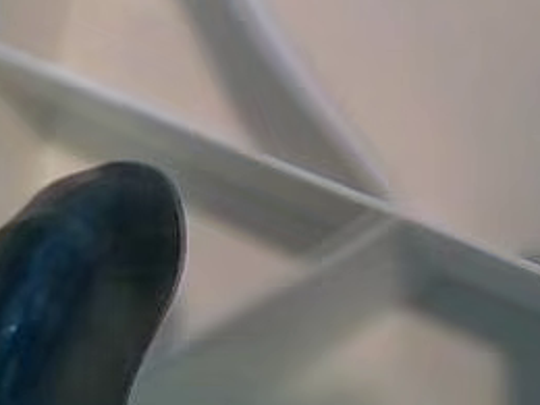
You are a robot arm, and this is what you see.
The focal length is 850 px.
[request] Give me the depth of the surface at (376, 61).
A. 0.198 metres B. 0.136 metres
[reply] B
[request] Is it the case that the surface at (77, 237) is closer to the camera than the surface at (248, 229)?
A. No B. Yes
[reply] B
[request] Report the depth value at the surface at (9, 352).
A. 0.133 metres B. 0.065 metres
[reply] B
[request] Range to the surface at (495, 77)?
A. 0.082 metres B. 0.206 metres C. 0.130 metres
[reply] C
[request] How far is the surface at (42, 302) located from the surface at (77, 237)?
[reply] 0.009 metres
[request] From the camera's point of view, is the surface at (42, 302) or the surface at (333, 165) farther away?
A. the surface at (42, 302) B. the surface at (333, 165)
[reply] B
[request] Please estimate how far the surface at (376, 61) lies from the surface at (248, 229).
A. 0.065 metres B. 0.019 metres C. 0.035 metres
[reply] C
